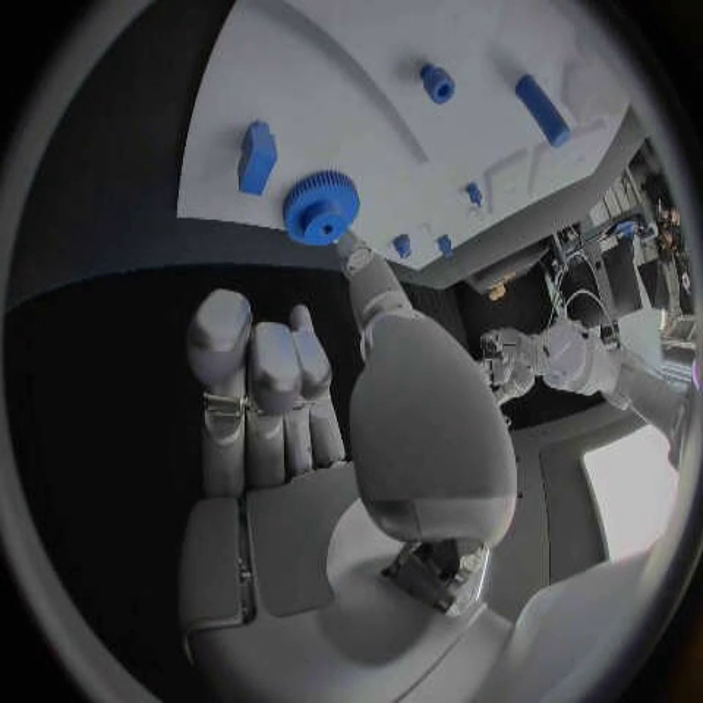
**How much distance separates the camera from the blue gear seen at column 315, row 210? Answer in cm. Round it.**
About 12 cm

**what depth is the spot at pixel column 470, row 216 at
Answer in cm. Round it.**
About 22 cm

**I need to know: is the spot at pixel column 481, row 252 over 20 cm from the camera? Yes or no?**
Yes

**Depth comparison between the spot at pixel column 410, row 218 and the spot at pixel column 217, row 227: which is farther?**
The spot at pixel column 410, row 218

